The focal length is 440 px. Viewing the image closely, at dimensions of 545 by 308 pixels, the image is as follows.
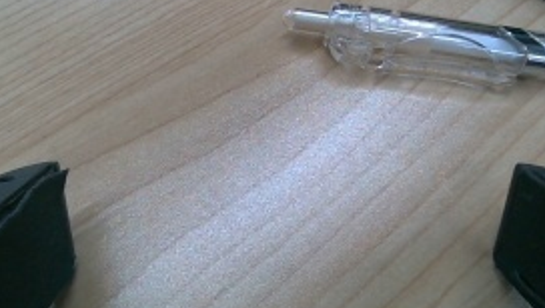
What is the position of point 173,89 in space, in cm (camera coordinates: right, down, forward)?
(-2.6, -1.7, 11.5)

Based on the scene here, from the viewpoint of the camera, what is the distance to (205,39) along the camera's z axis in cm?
12.3

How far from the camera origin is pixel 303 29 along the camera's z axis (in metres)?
0.120

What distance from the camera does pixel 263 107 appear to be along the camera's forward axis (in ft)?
0.374

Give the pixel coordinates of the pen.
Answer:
(481,45)

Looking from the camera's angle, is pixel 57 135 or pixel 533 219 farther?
pixel 57 135

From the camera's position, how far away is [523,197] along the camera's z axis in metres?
0.081

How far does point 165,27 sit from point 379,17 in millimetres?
58

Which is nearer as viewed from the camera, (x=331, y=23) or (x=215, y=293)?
(x=215, y=293)

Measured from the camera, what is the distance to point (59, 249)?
0.257 feet

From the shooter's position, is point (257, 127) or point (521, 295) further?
point (257, 127)

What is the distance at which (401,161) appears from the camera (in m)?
0.108

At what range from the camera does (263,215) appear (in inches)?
3.96

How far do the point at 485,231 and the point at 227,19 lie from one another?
88mm

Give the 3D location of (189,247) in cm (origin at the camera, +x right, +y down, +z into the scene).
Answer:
(-1.9, 2.1, 9.6)

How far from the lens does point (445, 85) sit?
11.9cm

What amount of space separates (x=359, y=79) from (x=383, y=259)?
1.92 inches

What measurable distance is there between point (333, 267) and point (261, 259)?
16 mm
